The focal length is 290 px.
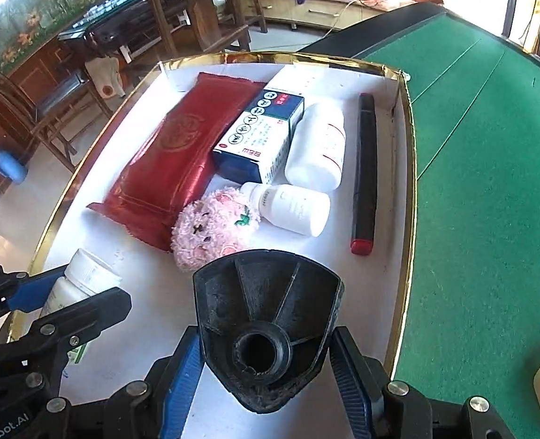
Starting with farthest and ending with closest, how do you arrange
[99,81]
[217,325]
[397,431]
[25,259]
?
[99,81] → [25,259] → [217,325] → [397,431]

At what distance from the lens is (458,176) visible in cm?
19.5

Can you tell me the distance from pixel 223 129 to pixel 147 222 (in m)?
0.08

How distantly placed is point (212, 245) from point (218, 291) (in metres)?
0.04

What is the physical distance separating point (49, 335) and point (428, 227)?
22.2cm

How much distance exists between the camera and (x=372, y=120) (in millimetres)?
207

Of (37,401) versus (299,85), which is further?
(299,85)

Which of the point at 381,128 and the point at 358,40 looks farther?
the point at 358,40

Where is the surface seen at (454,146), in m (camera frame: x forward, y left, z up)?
(0.211, -0.160, 0.069)

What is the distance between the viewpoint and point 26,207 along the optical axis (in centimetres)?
152.2

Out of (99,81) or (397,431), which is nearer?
(397,431)

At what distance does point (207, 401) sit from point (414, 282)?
14.3 centimetres

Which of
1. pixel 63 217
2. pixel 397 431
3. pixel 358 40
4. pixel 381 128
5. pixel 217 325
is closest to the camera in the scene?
pixel 397 431

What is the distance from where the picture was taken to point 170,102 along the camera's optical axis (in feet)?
0.89

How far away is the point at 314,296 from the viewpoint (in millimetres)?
110

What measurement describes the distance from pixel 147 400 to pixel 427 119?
285 mm

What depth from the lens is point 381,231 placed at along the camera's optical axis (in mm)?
169

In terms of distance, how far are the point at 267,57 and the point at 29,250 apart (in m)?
1.84

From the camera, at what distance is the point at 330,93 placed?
0.24m

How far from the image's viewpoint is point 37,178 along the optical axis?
1660 mm

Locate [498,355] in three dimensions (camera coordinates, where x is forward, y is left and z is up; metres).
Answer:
(0.124, -0.146, -0.079)

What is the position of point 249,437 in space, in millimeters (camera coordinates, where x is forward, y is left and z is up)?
(125, 11, -118)

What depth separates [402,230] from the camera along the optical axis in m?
0.14
